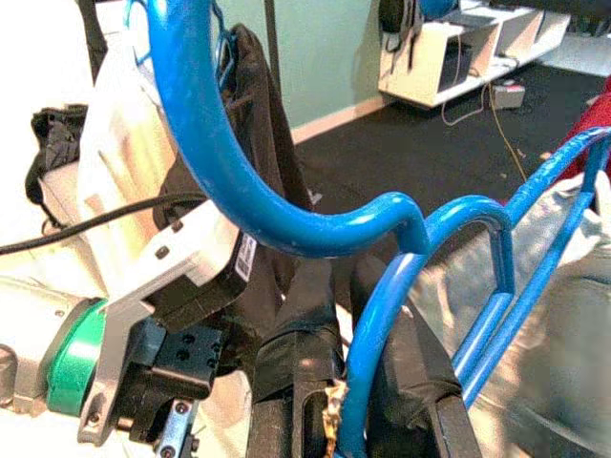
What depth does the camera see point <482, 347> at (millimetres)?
approx. 122 millimetres

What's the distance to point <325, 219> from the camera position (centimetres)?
approx. 6.1 centimetres

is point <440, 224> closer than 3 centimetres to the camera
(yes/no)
no

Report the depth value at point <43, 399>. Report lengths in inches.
approx. 7.3 inches

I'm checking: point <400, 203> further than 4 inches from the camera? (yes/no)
no

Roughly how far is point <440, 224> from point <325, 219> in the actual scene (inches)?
approx. 1.0 inches

